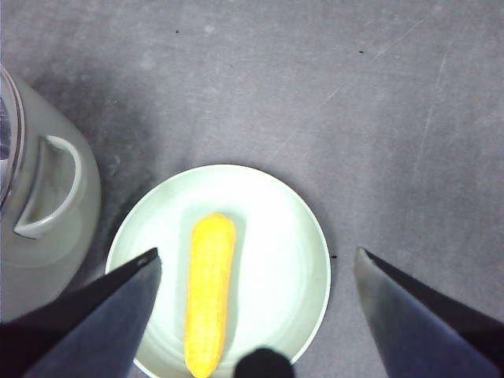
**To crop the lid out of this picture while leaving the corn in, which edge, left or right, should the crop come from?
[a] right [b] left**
[b] left

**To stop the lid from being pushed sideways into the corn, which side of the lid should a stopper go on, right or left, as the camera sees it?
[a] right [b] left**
[a] right

